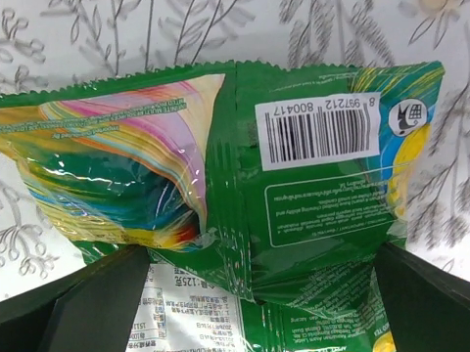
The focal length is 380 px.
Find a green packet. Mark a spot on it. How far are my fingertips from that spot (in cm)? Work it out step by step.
Where the fingertips would meet: pixel (260, 253), depth ≈ 14.9 cm
Green packet: pixel (297, 161), depth ≈ 11.4 cm
Ahead = object depth - fingertip depth = 11.4 - 14.9 = -3.5 cm
Right of the fingertips ≈ 1.2 cm
Down from the fingertips ≈ -3.2 cm
Distance = √(ahead² + right² + down²) = √((-3.5)² + 1.2² + (-3.2)²) = 4.9 cm
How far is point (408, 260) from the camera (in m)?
0.12
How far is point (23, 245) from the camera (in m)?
0.15
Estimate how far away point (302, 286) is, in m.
0.13
